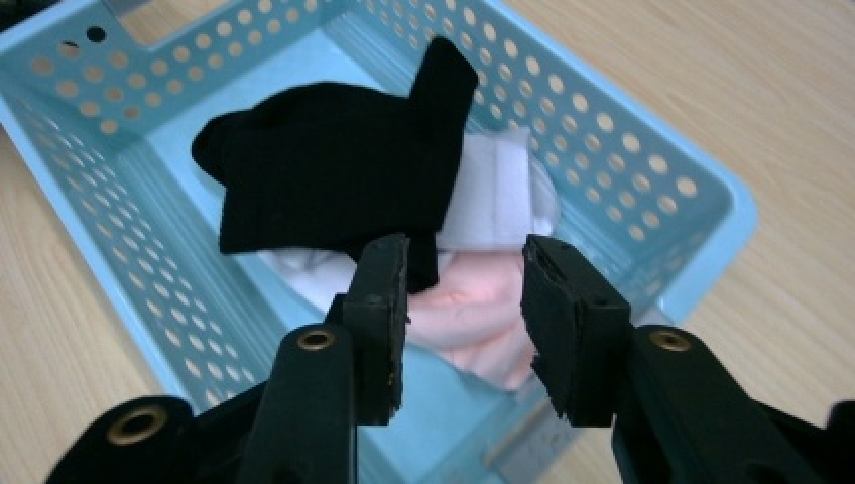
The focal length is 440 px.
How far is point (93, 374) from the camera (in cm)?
22.9
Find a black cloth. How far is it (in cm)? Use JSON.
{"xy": [333, 162], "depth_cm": 23.0}
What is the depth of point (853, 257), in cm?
24.5
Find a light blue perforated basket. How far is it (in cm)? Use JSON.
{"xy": [107, 103], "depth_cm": 25.3}
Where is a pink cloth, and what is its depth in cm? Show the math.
Pixel: (466, 325)
Edges: (470, 253), (470, 372)
Span in pixels = 372 - 253 = 119 px
Actual span: about 6.1 cm
Distance from the camera = focal length * actual span / span in pixels = 440 * 6.1 / 119 = 22.6 cm
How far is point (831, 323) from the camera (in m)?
0.232
